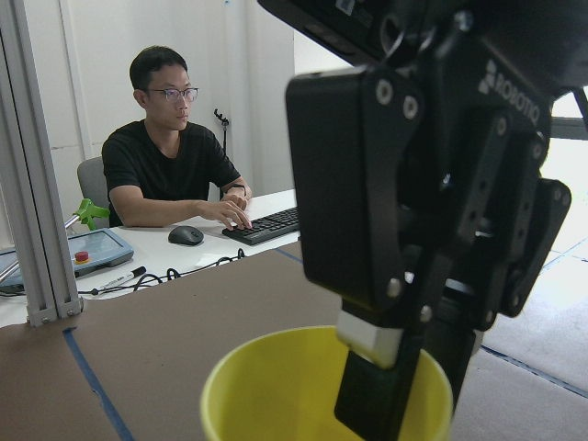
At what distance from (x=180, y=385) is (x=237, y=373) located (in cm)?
34.7

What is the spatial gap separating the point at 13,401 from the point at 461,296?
505 millimetres

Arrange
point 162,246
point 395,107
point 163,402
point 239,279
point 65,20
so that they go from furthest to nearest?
point 65,20 → point 162,246 → point 239,279 → point 163,402 → point 395,107

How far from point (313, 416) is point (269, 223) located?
44.50 inches

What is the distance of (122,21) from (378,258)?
9.252ft

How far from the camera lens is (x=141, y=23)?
2536mm

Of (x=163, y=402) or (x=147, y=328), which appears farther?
(x=147, y=328)

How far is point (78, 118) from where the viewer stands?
2414 mm

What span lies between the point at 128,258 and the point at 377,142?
3.581 feet

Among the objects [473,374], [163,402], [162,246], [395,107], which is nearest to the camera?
[395,107]

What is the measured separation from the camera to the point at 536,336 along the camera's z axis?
0.559 metres

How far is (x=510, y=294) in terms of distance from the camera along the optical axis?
0.161m

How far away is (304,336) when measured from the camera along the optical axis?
0.635ft

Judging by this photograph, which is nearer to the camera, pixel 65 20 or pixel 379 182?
pixel 379 182

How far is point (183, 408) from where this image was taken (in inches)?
17.65

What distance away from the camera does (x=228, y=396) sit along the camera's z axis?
0.557 ft

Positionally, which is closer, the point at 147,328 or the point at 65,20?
the point at 147,328

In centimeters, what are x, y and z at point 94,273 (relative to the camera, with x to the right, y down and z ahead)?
(-48.0, 12.1, 102.5)

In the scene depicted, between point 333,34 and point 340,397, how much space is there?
139 millimetres

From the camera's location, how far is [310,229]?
0.400 feet

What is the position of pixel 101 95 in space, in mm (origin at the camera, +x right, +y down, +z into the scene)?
(-1115, -739, 2466)

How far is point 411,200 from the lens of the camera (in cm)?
12.7

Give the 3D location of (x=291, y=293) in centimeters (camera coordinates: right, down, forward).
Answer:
(-0.4, 11.4, 69.0)
